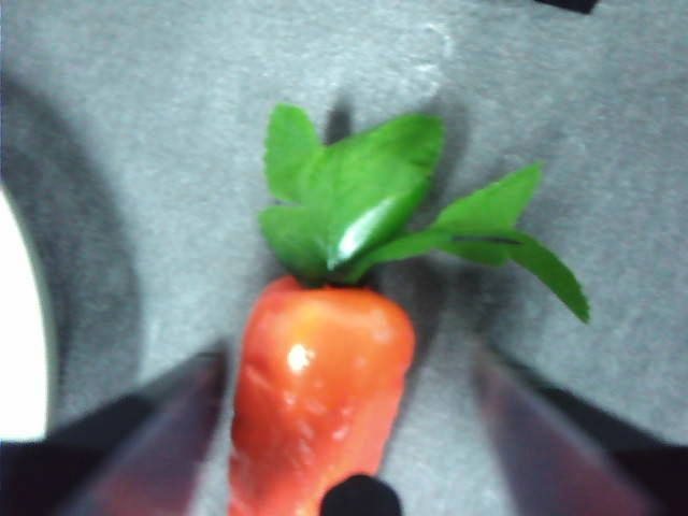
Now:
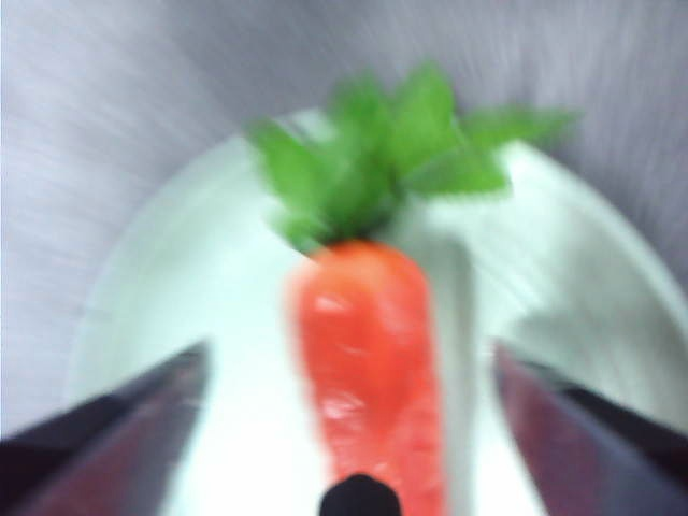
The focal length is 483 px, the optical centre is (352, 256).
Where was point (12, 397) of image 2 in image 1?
out of view
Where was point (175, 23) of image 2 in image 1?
out of view
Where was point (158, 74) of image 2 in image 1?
out of view
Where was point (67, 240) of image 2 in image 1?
out of view
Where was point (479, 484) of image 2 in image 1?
out of view
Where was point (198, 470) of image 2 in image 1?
out of view
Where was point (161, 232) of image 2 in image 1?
out of view
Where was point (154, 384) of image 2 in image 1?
on the gripper
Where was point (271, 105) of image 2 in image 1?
out of view
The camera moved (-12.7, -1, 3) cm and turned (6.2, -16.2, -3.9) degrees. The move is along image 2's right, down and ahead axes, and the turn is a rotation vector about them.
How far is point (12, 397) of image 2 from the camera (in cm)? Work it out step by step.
Same point in image 1: out of view, so can't triangulate
Depth ≈ 22.9 cm
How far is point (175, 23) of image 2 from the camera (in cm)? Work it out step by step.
Same point in image 1: out of view, so can't triangulate
Depth ≈ 21.8 cm
